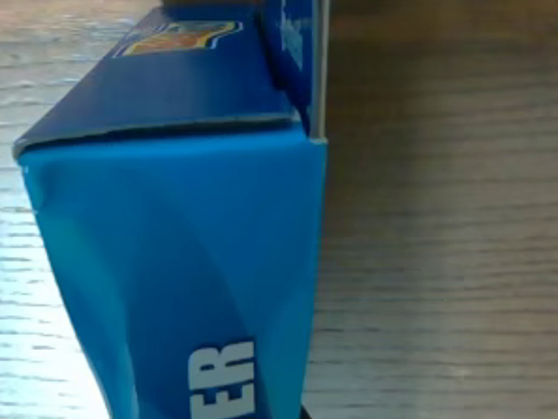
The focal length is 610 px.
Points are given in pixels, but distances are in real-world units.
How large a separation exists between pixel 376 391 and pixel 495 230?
0.06 metres

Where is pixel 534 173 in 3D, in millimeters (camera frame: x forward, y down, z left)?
(156, -9, -62)

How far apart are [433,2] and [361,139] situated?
0.04 meters

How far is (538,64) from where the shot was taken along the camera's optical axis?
147 millimetres

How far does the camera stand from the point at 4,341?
180mm

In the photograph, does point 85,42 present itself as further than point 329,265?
No

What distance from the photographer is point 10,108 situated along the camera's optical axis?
15.3 centimetres

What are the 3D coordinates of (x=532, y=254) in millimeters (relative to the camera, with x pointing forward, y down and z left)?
(164, 12, -65)

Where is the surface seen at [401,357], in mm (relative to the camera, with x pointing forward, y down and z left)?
(178, 42, -34)

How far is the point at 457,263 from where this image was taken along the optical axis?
0.17 m

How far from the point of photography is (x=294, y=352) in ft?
0.19

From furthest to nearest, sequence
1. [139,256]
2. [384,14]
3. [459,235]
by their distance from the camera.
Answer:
[459,235] → [384,14] → [139,256]

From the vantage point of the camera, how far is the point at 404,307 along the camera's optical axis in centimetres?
17.1

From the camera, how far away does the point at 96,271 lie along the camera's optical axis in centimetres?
5.3

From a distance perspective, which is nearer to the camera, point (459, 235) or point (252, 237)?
point (252, 237)

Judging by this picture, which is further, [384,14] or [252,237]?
[384,14]

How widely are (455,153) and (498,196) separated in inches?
0.64

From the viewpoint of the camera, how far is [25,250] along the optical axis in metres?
0.17

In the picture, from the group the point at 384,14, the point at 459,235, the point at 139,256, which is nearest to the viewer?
the point at 139,256

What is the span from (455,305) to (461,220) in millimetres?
25

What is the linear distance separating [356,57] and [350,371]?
3.52 inches

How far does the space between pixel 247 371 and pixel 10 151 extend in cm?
12.4

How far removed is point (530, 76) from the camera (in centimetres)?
14.8
